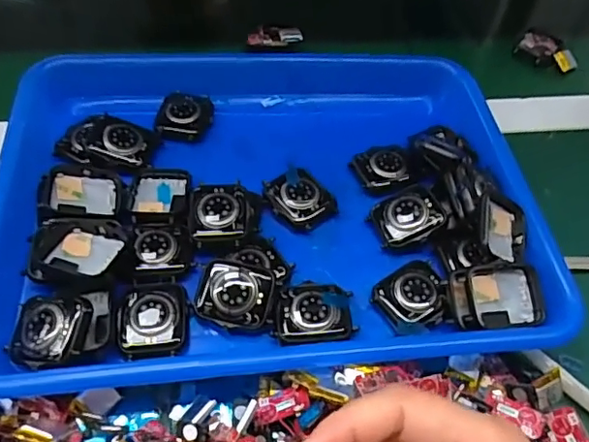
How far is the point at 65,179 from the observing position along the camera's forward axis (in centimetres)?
33.7

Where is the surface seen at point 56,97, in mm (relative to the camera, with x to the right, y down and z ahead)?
(-164, -85, 381)

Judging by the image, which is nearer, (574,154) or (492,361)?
(492,361)

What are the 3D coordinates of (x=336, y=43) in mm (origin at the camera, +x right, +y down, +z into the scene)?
(184, -777, 2402)

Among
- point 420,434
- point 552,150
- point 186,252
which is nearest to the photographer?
point 420,434

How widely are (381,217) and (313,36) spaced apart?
7.164 feet

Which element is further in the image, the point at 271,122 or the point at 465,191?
the point at 271,122

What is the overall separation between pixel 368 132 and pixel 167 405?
0.775 feet

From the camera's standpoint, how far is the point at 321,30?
93.38 inches

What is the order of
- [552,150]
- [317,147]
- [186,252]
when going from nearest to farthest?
[186,252] < [317,147] < [552,150]

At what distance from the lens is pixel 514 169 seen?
36.4cm

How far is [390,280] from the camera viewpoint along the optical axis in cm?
32.1

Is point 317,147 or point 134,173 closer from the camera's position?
point 134,173

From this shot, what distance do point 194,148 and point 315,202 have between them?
0.094 metres

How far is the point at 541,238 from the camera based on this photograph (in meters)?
0.331

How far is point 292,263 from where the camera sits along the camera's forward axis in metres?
0.325

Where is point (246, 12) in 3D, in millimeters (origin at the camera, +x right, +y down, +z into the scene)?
(-199, -865, 2280)

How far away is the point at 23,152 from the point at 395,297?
9.58 inches

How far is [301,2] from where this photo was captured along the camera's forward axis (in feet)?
7.571

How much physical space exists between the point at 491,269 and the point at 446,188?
0.068 metres

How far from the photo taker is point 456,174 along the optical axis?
35.1 cm

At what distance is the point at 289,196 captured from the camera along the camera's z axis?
35.0 centimetres

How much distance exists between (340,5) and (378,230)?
217.3 centimetres
